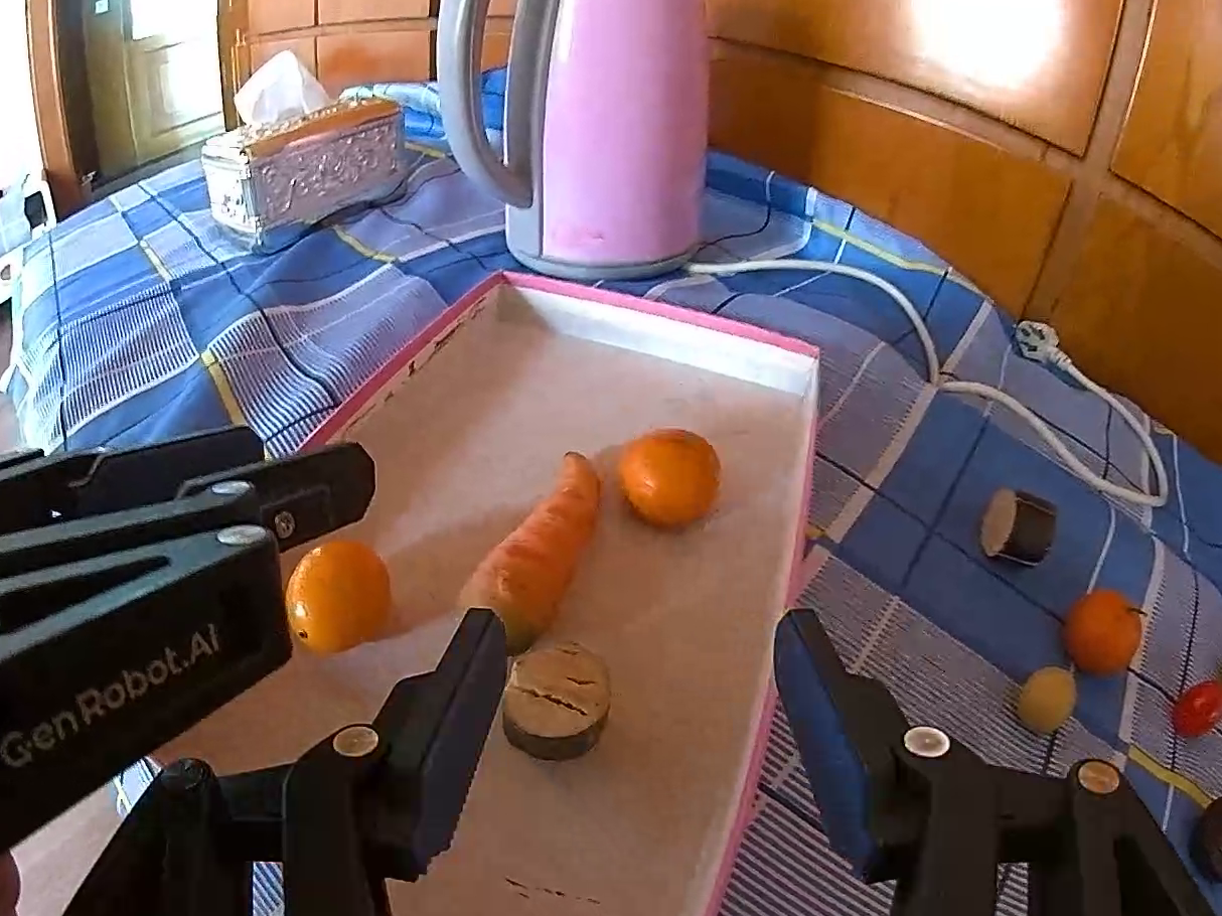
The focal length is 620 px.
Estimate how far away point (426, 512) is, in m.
0.23
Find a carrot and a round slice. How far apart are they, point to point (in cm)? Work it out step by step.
Carrot: pixel (543, 549), depth: about 19.7 cm
Round slice: pixel (558, 700), depth: about 16.0 cm
Offset in the image plane: about 3.8 cm
Depth offset = 19.7 - 16.0 = 3.7 cm
Total distance = sqrt(offset in the image plane^2 + depth offset^2) = sqrt(3.8^2 + 3.7^2) = 5.3 cm
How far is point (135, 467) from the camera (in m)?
0.11
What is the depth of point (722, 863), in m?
0.12
